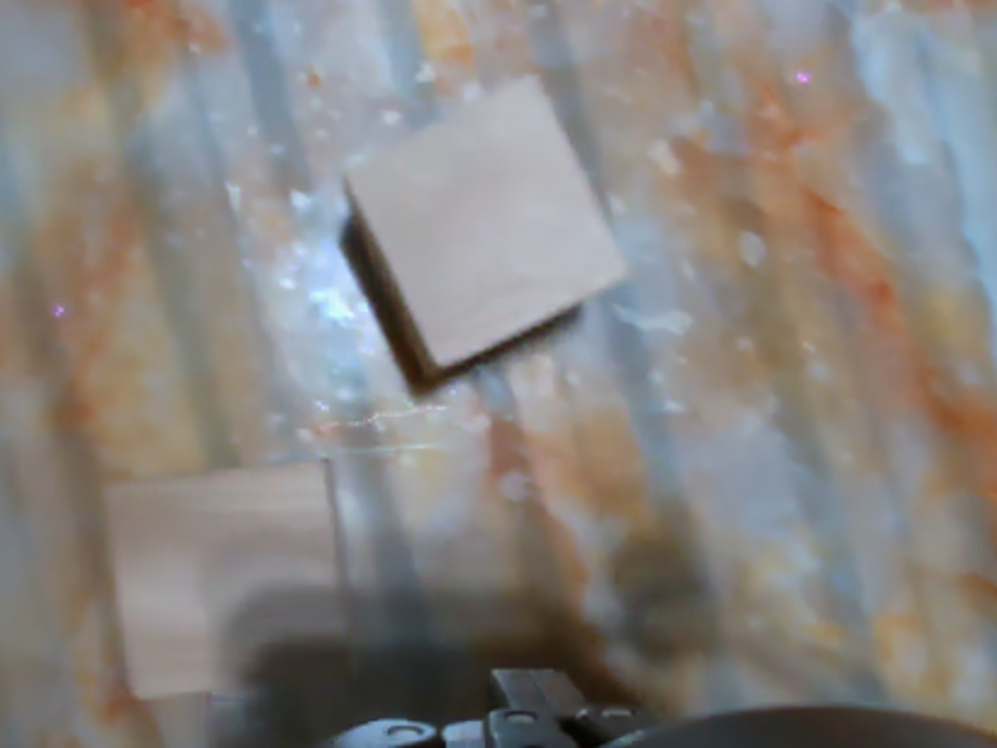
Prompt: how wide would u say the block @ [483, 230] is
Give it in centimetres. Tell me briefly.
Response: Approximately 5.9 cm.

